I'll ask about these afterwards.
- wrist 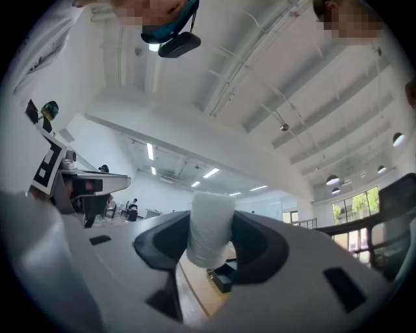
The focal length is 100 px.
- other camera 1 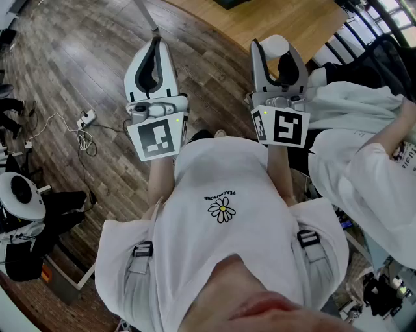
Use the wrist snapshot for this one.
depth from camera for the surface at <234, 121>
2.69 m or so.
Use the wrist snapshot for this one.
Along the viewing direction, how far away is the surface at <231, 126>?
Close to 2.58 m.
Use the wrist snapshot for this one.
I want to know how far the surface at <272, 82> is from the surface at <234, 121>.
It's about 1.43 m.
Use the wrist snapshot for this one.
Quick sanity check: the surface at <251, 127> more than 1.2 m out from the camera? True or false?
True
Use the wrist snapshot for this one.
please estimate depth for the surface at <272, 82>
Roughly 1.54 m from the viewpoint.
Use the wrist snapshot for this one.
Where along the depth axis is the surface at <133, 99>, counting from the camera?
Roughly 1.62 m.
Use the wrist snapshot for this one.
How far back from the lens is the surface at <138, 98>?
1.67 m or so.
